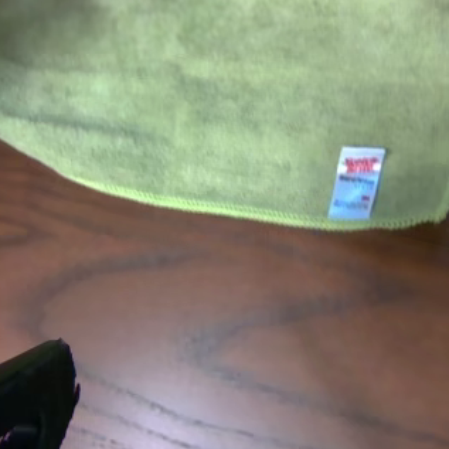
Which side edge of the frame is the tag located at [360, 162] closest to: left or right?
right
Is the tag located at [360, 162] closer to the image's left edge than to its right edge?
no
